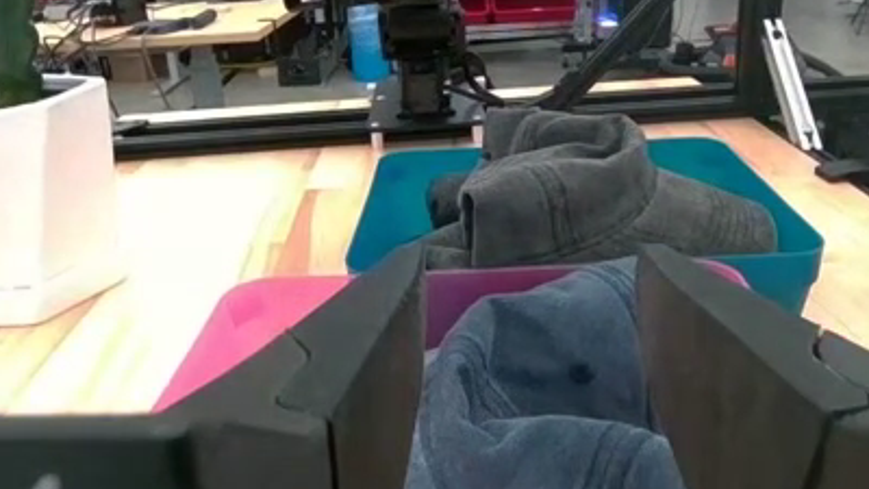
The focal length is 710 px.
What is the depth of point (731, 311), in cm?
7.9
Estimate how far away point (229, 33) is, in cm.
210.2
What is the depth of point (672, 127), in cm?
78.9
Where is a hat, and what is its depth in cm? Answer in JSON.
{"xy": [568, 198], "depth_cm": 36.9}
